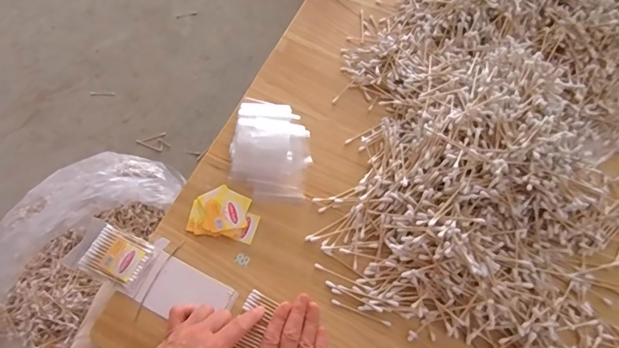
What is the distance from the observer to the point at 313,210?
1.749 ft

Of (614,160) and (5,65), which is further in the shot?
(5,65)

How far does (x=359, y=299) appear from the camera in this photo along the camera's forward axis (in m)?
0.494

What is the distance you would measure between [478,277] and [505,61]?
0.961 feet

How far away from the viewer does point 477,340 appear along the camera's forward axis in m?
0.491

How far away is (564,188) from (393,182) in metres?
0.195

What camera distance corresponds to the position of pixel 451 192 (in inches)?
20.00

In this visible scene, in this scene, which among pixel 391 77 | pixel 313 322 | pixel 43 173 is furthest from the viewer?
pixel 43 173

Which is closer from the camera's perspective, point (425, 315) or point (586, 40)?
point (425, 315)

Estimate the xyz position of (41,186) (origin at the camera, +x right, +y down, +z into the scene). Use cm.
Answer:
(-61.7, 2.9, 91.3)

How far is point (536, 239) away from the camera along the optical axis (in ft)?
1.760

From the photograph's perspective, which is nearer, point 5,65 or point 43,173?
point 43,173

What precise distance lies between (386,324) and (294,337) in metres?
0.106

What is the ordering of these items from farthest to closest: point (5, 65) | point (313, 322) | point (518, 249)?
point (5, 65) → point (518, 249) → point (313, 322)

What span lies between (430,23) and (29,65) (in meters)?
1.122

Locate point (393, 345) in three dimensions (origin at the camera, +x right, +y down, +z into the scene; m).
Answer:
(0.088, 0.184, 0.479)

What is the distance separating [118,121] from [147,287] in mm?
754

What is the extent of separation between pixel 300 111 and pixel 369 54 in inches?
5.60

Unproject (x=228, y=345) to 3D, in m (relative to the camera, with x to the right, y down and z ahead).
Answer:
(-0.082, 0.169, 0.420)

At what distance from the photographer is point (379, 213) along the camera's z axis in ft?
1.735

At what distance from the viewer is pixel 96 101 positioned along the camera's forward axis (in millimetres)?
1123

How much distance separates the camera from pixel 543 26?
0.662 m

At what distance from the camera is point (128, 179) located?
0.834 meters
